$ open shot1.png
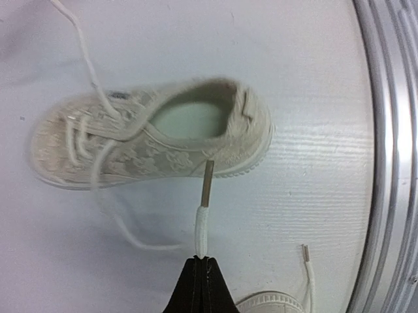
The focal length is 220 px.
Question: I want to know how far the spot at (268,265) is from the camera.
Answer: 0.192 m

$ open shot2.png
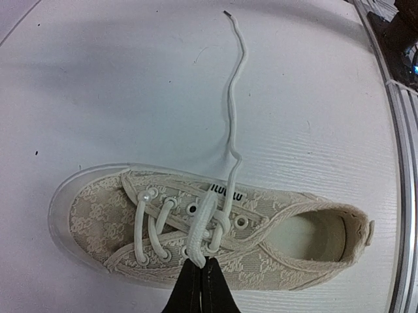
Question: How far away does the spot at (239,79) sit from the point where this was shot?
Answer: 0.246 m

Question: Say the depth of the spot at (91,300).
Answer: 0.157 m

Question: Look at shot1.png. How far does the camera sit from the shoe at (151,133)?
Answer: 0.143 m

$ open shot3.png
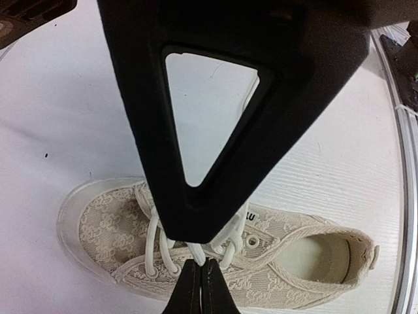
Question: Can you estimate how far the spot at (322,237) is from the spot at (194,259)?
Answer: 0.115 m

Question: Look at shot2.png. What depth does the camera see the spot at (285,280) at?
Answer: 0.116 m

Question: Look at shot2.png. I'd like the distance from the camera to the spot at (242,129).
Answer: 0.223 m

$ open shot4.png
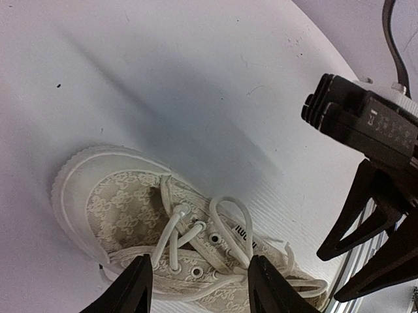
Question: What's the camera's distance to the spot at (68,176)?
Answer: 0.127 m

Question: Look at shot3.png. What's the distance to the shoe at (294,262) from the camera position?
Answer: 0.144 m

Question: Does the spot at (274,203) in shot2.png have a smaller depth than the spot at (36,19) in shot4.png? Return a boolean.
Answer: True

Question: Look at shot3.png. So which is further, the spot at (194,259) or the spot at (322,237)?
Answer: The spot at (322,237)

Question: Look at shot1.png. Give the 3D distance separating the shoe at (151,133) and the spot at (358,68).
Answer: 0.215 m

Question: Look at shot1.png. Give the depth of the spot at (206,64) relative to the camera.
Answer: 0.207 m

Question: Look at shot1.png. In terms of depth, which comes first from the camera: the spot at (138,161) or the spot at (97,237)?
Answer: The spot at (138,161)

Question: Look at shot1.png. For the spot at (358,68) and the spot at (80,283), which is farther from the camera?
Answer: The spot at (80,283)

